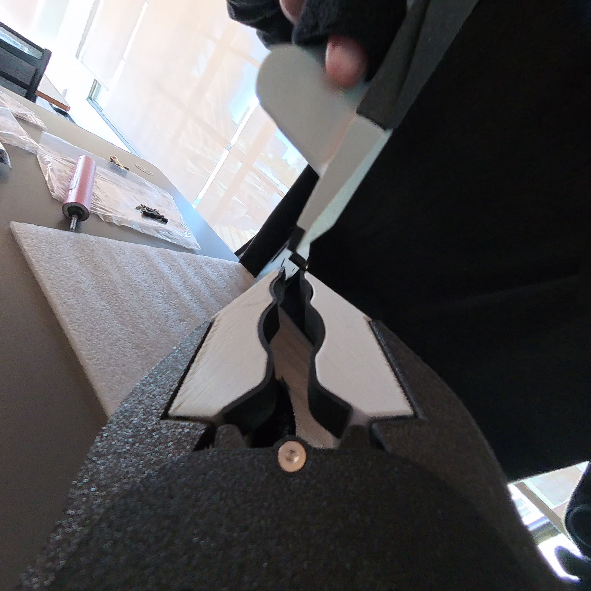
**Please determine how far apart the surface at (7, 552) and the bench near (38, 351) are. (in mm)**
89 millimeters.

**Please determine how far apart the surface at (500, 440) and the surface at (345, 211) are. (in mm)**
305 millimeters.

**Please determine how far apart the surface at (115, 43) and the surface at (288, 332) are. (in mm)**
4890 millimeters.

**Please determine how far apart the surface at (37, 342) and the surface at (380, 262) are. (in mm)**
309 millimeters.

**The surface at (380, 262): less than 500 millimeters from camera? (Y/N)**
Y.

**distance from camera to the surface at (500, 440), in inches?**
9.8 inches.

